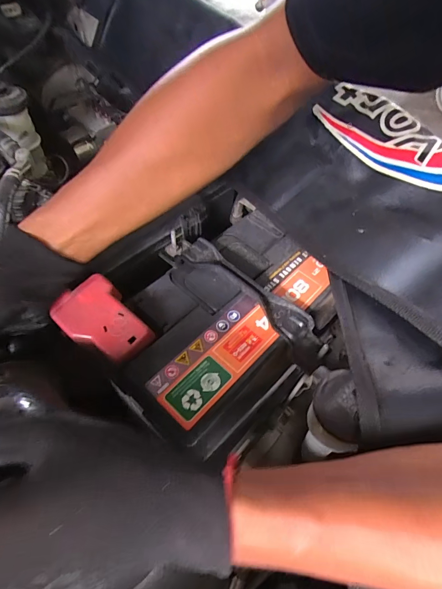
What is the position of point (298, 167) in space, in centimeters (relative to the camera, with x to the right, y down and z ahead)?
(9.8, -15.9, 42.6)

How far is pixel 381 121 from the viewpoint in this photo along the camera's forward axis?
0.400 meters

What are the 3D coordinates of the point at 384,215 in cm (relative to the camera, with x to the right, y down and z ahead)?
(18.3, -8.8, 38.0)

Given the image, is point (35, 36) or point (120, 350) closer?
point (120, 350)

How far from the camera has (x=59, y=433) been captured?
0.180m

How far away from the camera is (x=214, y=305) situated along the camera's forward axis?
35.2 cm

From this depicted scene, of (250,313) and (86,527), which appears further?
(250,313)

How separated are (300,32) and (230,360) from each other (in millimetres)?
259

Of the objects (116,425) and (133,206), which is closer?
(116,425)

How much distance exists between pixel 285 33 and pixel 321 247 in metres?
0.204

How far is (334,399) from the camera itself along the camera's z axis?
251 millimetres

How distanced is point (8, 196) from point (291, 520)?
334mm

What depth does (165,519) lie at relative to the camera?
16.8cm

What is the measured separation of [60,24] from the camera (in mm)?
563

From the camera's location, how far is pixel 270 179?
44.6 cm

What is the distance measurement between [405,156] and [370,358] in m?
0.249

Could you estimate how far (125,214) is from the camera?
29.9cm

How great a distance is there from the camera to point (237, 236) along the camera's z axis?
0.414 m

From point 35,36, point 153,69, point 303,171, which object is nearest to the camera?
point 303,171

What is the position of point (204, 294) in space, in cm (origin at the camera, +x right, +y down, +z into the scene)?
(-1.7, 0.0, 36.1)

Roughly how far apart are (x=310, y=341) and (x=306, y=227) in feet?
0.446

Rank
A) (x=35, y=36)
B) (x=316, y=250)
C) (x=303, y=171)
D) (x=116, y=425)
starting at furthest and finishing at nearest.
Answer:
(x=35, y=36)
(x=303, y=171)
(x=316, y=250)
(x=116, y=425)

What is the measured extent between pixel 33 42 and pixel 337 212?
1.902 ft
